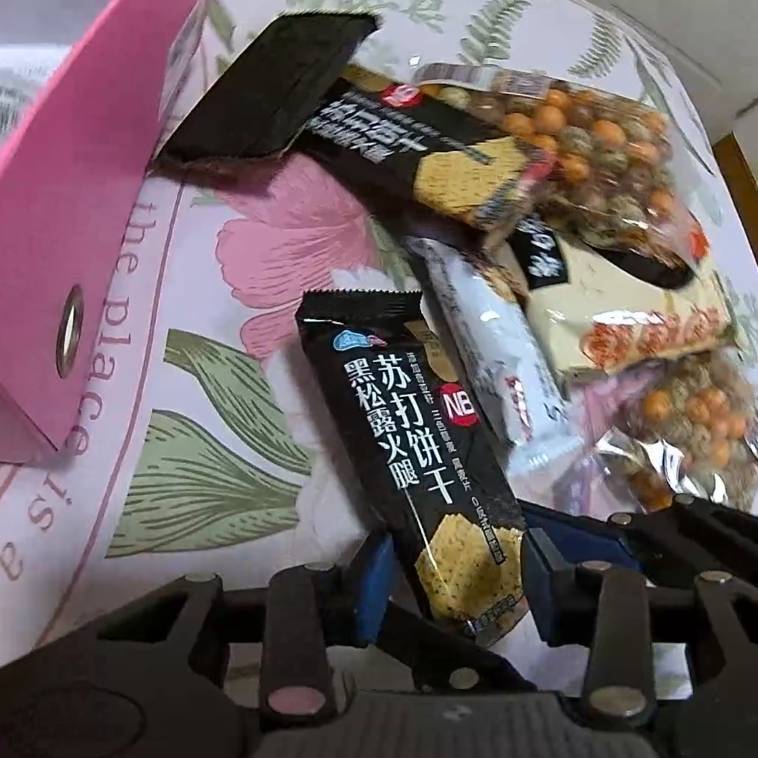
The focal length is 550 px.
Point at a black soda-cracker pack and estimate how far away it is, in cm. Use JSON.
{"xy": [407, 432], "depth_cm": 16.6}
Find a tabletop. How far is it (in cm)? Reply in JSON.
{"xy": [272, 234], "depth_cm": 20.5}
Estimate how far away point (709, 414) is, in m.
0.264
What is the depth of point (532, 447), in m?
0.209
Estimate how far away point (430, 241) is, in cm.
22.1
